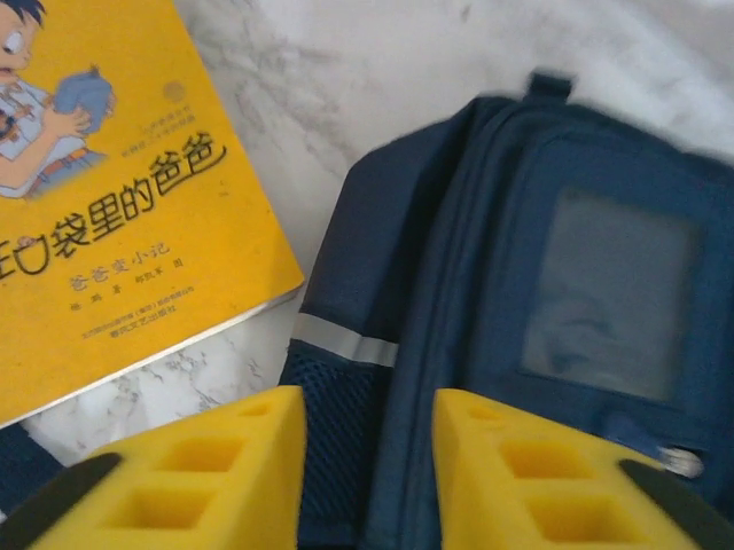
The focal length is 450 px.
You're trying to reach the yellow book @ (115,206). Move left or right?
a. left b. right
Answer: a.
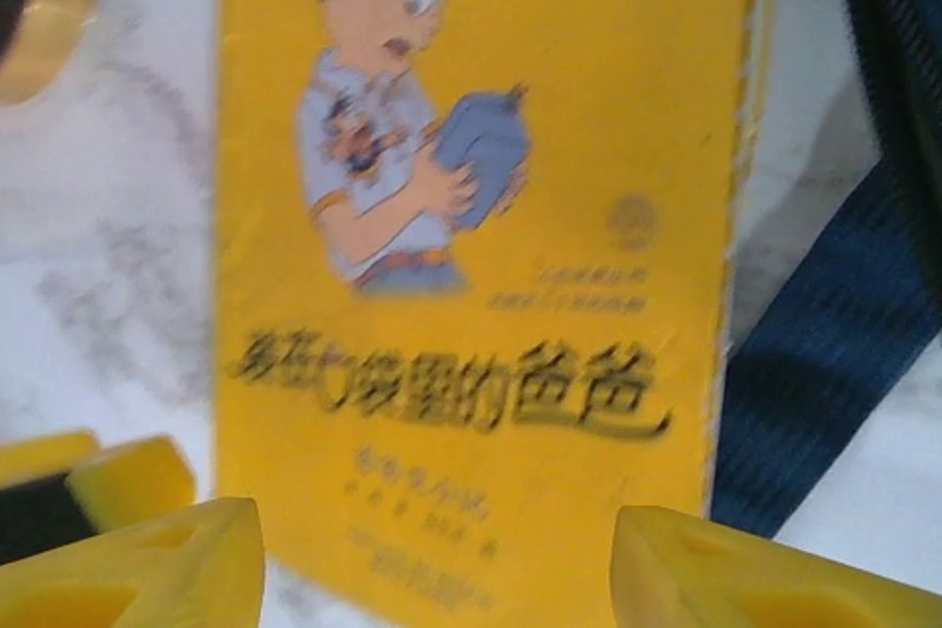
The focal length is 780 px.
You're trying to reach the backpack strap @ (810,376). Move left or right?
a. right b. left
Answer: a.
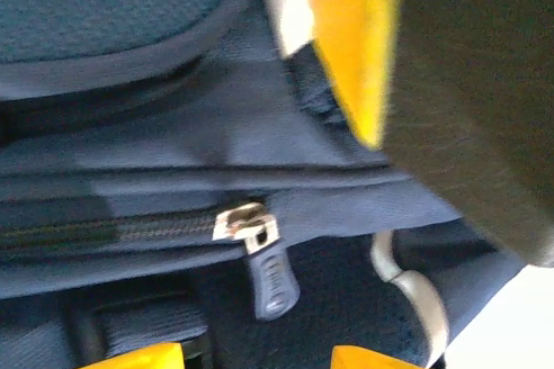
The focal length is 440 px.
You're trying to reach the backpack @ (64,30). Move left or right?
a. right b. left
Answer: b.
